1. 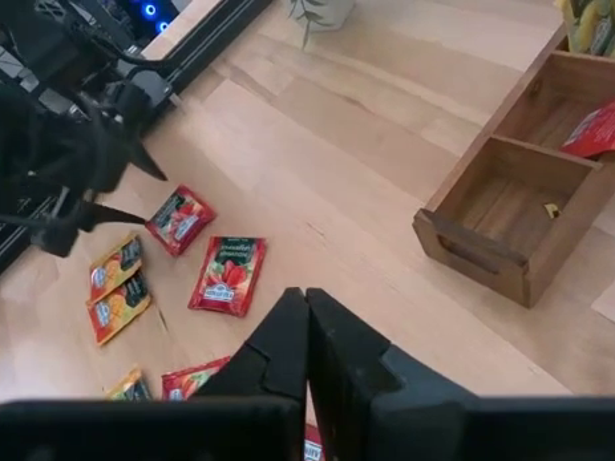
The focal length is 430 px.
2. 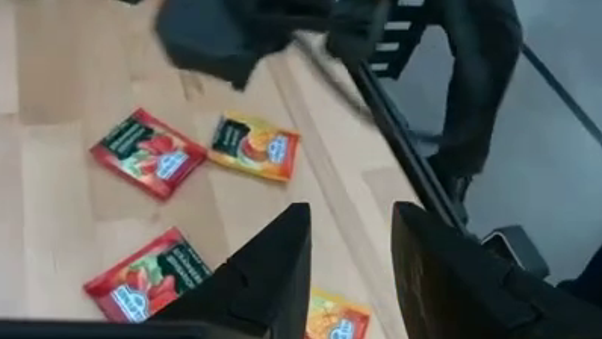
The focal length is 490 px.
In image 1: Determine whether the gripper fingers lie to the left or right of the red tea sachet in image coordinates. Right.
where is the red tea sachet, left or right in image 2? Left.
